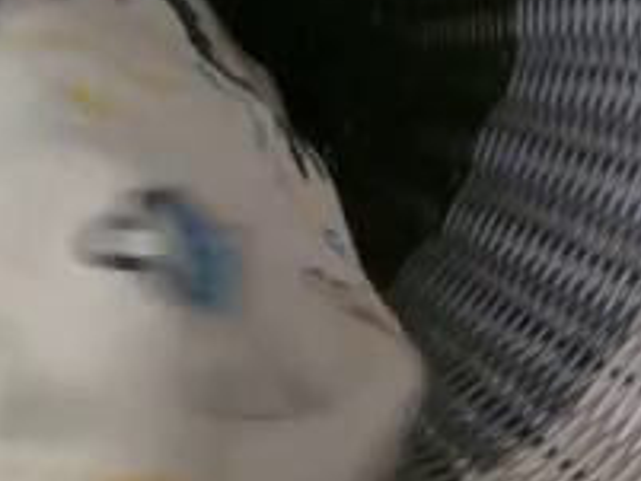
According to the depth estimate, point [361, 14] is 54.1 centimetres from the camera.
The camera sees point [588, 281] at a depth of 40.0 centimetres.
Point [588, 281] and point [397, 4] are 19.6 centimetres apart.
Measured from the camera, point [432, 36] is 51.5 centimetres away.
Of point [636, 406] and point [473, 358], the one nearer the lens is point [636, 406].
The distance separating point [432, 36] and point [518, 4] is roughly 4.9 centimetres.
